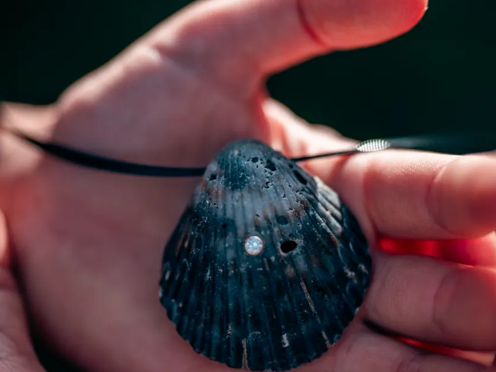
* **breadth of the seashell located at (264, 264):** 4.4cm.
* **the seashell located at (264, 264) distance from viewpoint:** 17.8cm.
